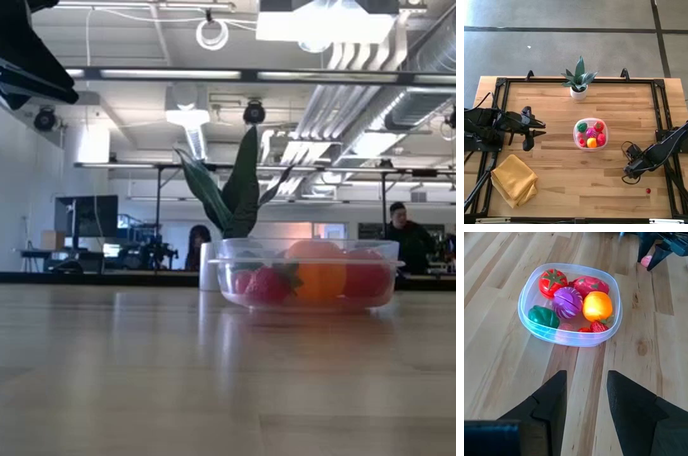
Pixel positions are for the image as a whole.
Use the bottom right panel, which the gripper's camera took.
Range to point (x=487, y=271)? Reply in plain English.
Looks like 41.6cm.

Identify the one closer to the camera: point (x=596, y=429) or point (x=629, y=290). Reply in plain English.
The nearer one is point (x=596, y=429).

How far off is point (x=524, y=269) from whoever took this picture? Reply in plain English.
Maybe 43.2cm.

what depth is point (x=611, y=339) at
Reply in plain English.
About 35.3cm from the camera.

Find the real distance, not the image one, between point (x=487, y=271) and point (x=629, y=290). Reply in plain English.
roughly 30.2cm

